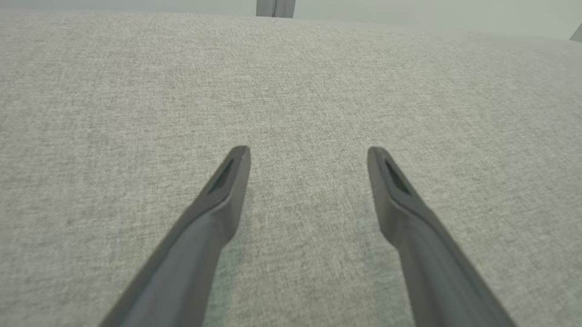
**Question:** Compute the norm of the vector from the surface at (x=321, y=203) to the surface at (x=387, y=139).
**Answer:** It's about 5.8 centimetres.

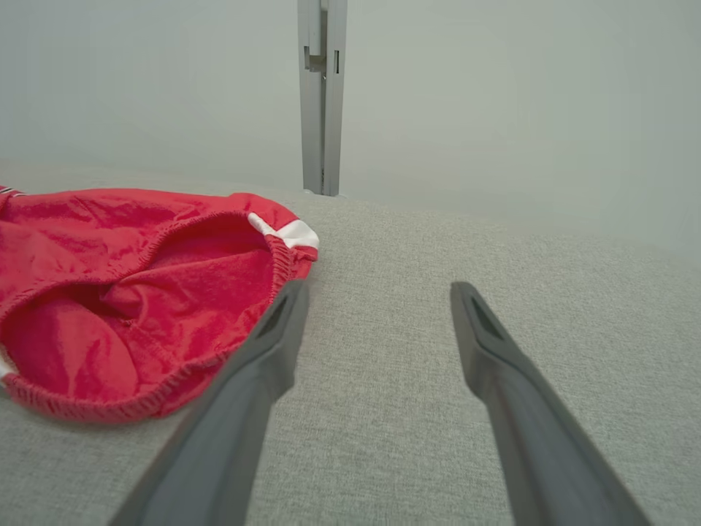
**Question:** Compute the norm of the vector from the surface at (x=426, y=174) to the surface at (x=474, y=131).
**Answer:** It's about 11.5 centimetres.

